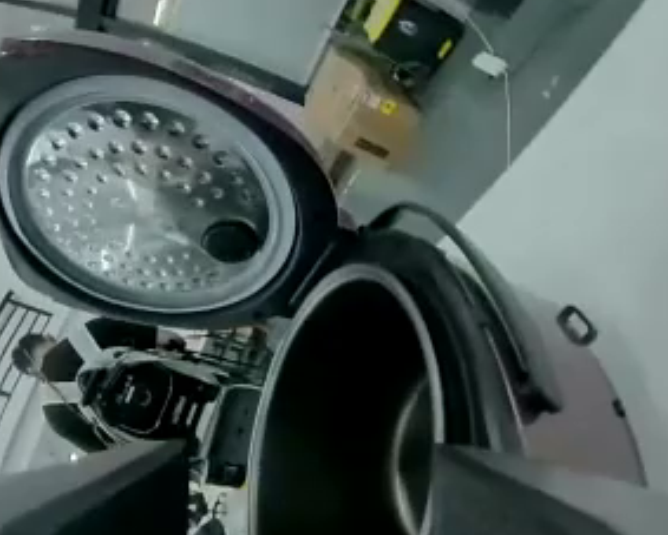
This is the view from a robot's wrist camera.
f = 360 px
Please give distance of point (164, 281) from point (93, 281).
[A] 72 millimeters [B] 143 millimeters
A

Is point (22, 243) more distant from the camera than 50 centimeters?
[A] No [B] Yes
A

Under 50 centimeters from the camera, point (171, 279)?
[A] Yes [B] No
A

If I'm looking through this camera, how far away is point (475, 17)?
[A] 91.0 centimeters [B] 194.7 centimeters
B

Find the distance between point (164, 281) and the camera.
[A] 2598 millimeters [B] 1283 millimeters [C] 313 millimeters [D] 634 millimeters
C

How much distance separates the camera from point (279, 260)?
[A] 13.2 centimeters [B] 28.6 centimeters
B

